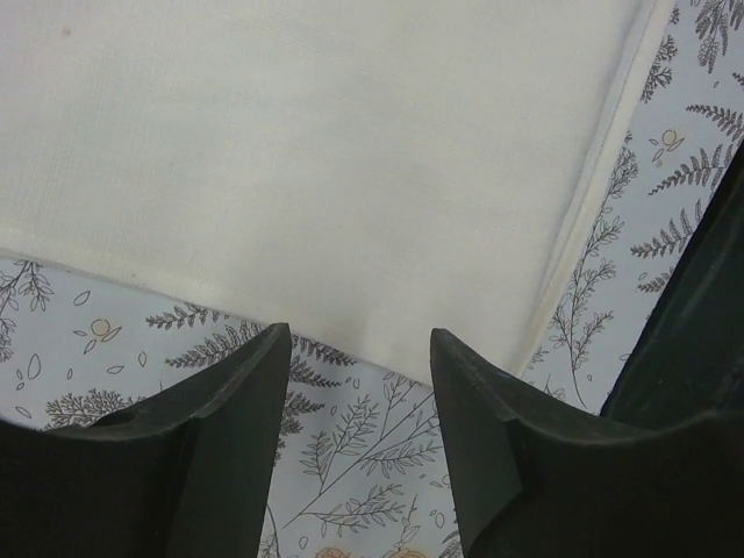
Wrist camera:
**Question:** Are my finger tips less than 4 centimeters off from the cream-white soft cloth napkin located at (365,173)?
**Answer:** No

